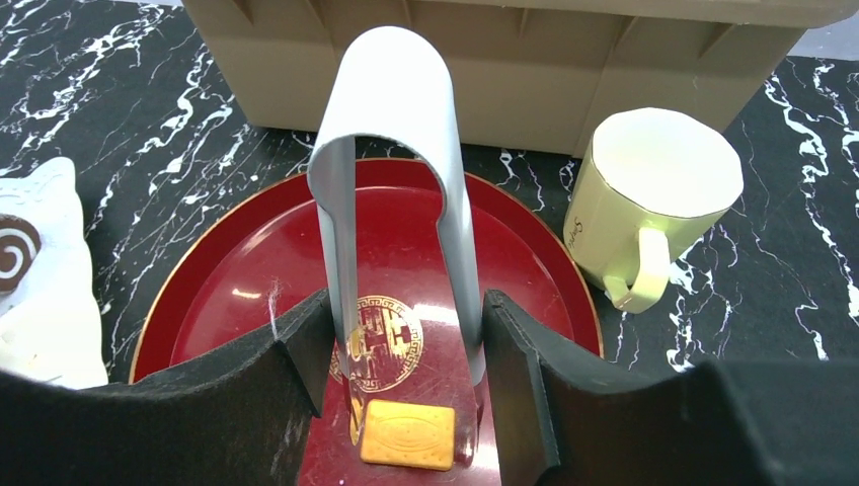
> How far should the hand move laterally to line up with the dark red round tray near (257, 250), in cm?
12.8 centimeters to the left.
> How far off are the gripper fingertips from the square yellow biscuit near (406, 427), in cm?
Around 14.8 centimeters, I'd say.
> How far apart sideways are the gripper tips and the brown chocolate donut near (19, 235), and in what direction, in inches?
For the brown chocolate donut near (19, 235): 12.1 inches to the left.
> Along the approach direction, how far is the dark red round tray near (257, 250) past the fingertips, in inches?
Approx. 5.6 inches.
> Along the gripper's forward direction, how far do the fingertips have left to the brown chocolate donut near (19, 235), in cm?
14.4 centimeters ahead.
